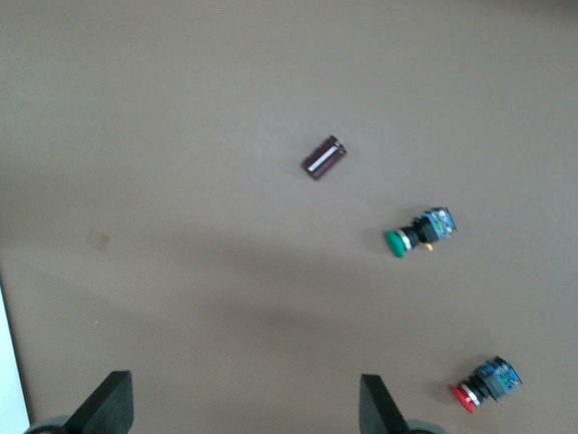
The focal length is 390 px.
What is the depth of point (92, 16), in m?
0.490
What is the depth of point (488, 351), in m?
0.516
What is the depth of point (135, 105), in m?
0.501
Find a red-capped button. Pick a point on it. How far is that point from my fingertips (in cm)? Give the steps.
Where the fingertips would meet: at (249, 382), depth ≈ 16.4 cm
Red-capped button: at (486, 384), depth ≈ 49.6 cm
Ahead = object depth - fingertip depth = 49.6 - 16.4 = 33.2 cm
Right of the fingertips ≈ 28.4 cm
Down from the fingertips ≈ 12.5 cm
Straight-line distance = sqrt(ahead^2 + right^2 + down^2) = sqrt(33.2^2 + 28.4^2 + 12.5^2) = 45.4 cm
